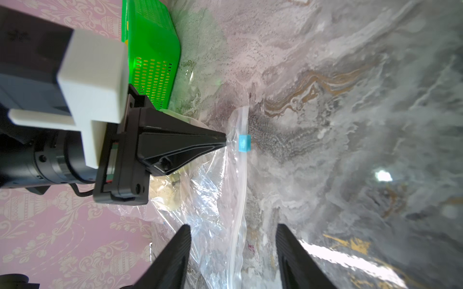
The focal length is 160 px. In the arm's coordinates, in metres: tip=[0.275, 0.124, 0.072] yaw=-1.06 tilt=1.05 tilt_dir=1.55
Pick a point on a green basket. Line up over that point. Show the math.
Green basket: at (150, 37)
Spot straight below the gripper: (298, 209)
Offset right in the image ~ -0.252 m
Offset up in the image ~ 0.225 m
Image right, in the arm's axes = (cos(yaw), sin(yaw)) = (cos(-1.06), sin(-1.06)) = (0.489, -0.872)
Image up, in the arm's axes = (-sin(yaw), cos(yaw)) = (0.872, 0.489)
Move = offset right * image right + offset up * image up = -0.252 * (0.489, -0.872) + 0.225 * (0.872, 0.489) = (0.073, 0.330) m
Target = tip + move = (0.275, 0.124) + (0.073, 0.330) = (0.348, 0.454) m
Distance to move = sqrt(0.073**2 + 0.330**2) = 0.338 m
Already lined up (within 0.02 m)? 0.338 >= 0.02, so no
